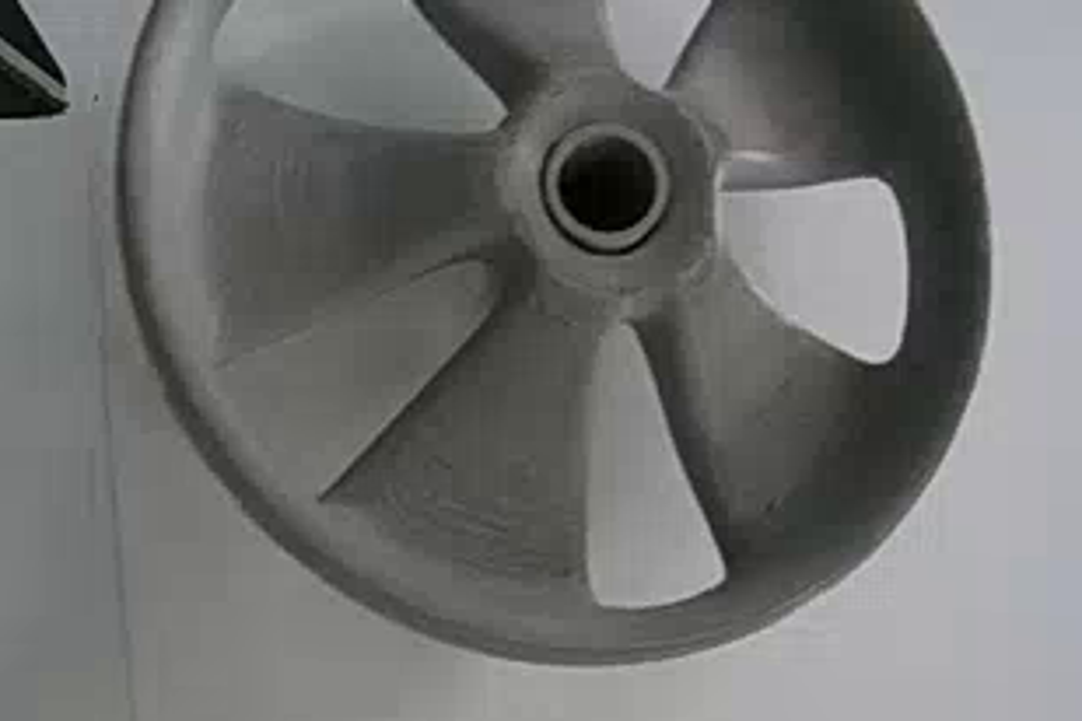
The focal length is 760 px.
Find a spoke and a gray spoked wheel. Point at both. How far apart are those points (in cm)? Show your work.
Spoke: pixel (348, 204), depth ≈ 23.8 cm
Gray spoked wheel: pixel (292, 208), depth ≈ 23.8 cm
Difference in the image plane ≈ 1.8 cm
Depth difference = 23.8 − 23.8 = 0.0 cm
Distance = √(difference in the image plane² + depth difference²) = √(1.8² + 0.0²) = 1.8 cm
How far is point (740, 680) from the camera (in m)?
0.333
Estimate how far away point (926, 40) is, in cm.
25.7
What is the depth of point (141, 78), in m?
0.211
